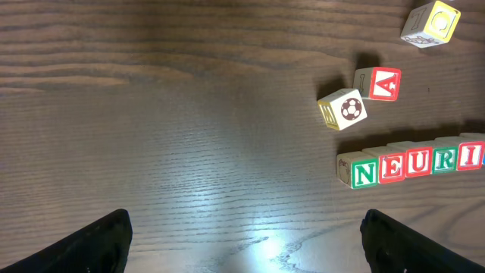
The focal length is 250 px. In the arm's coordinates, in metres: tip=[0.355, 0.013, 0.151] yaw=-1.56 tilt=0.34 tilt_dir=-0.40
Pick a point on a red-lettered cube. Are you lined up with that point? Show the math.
Red-lettered cube: at (376, 80)
Going straight down, the gripper lands at: (220, 147)
Gap right in the picture ≈ 0.145 m
Gap up in the picture ≈ 0.068 m
Picture right, in the arm's axes = (cos(yaw), sin(yaw)) = (cos(-1.56), sin(-1.56)) = (0.011, -1.000)
Picture up, in the arm's axes = (-sin(yaw), cos(yaw)) = (1.000, 0.011)
Move = gap right * picture right + gap up * picture up = 0.145 * (0.011, -1.000) + 0.068 * (1.000, 0.011) = (0.070, -0.144) m
New position = tip + move = (0.355, 0.013) + (0.070, -0.144) = (0.425, -0.131) m
Distance to move = sqrt(0.070^2 + (-0.144)^2) = 0.160 m
Lined up (within 0.02 m)? 0.160 >= 0.02, so no
